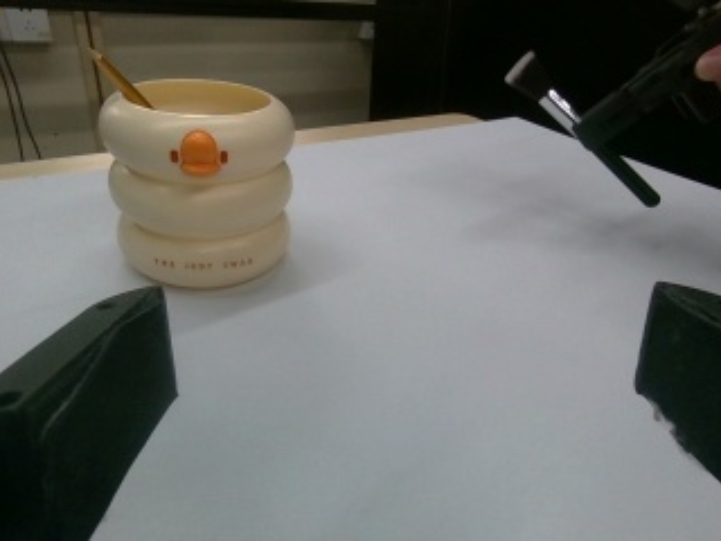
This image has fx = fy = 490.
depth from camera for the cream holder located at (199, 179)
(1) 0.341 metres
(2) 0.237 metres
(3) 0.115 metres
(4) 0.165 metres
(2)
What's farther from the viewpoint: point (194, 71) or point (395, 278)?
(1) point (194, 71)
(2) point (395, 278)
(1)
Does the camera see point (1, 34) from a shorter distance than point (19, 264)?
(1) Yes
(2) No
(2)
Which has more distance from the camera: point (203, 503) or point (359, 104)?
(1) point (203, 503)
(2) point (359, 104)
(2)
